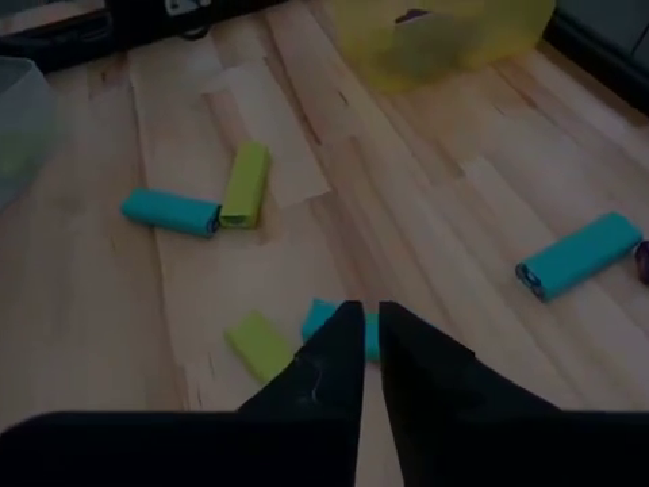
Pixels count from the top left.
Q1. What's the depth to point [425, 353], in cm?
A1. 7.4 cm

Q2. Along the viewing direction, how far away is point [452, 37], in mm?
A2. 364 mm

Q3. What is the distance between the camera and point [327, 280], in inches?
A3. 11.2 in

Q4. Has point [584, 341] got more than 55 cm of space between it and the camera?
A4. No

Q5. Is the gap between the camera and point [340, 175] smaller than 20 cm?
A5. No

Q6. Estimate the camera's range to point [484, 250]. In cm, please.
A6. 28.4 cm

